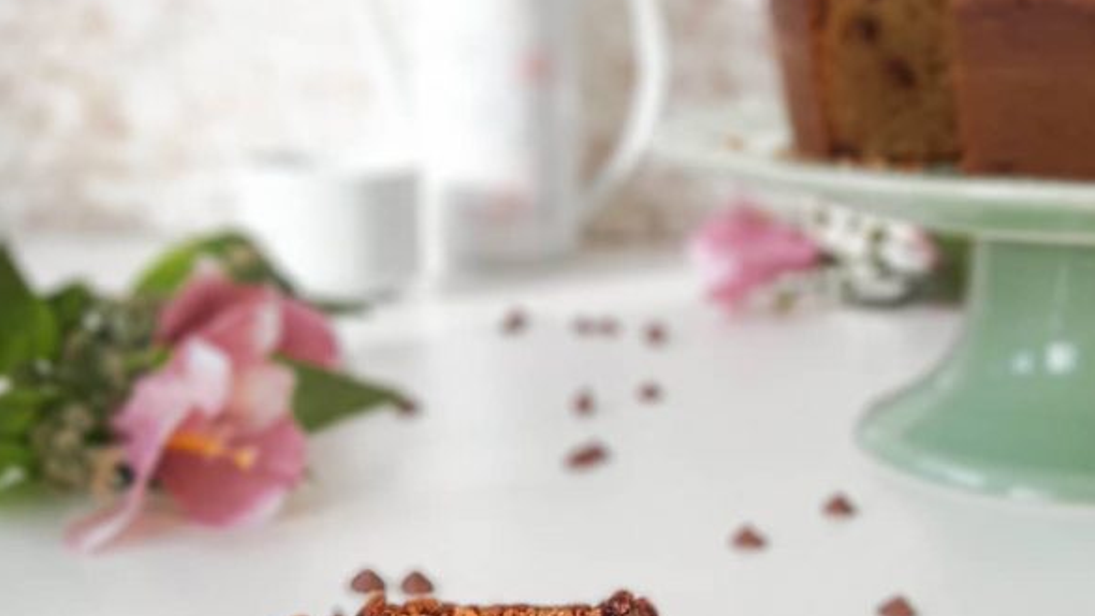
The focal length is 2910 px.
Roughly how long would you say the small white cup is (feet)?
Probably 0.3 feet.
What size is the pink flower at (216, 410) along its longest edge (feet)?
I'd put the pink flower at (216, 410) at 0.3 feet.
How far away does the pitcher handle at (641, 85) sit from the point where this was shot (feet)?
4.6 feet or so.
